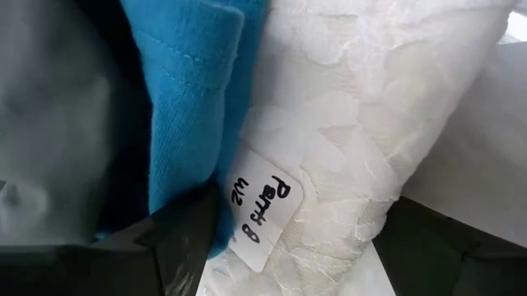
Input: Pushed sideways the short way to the frame's border, which border does the grey cloth near (68, 111) hit, left or right? Answer in JSON.
Output: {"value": "left"}
Input: Suppose the white lacy garment near (370, 65) and a cup placed at the exact middle of the image trade positions. Which way does the cup travel, left or right? Answer in JSON.
Output: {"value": "right"}
Input: If the camera were level and pointing due south, would the white lacy garment near (370, 65) be toward the east or west? Answer in JSON.
Output: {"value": "west"}
